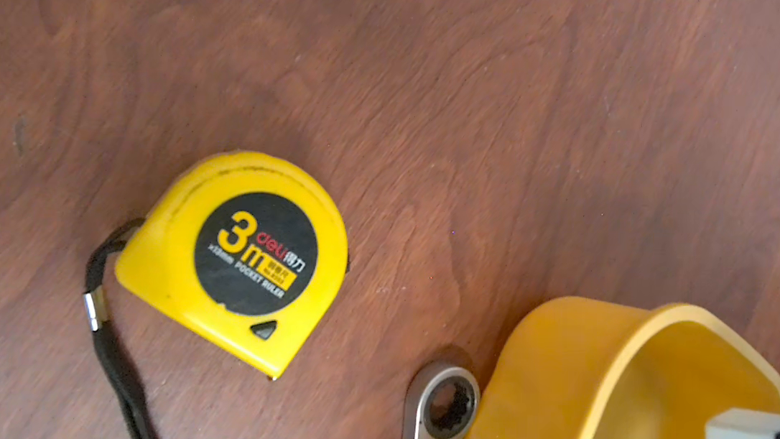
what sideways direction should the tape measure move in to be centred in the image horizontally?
right
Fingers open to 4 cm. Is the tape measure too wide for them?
Yes
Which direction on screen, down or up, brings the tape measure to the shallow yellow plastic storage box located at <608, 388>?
down
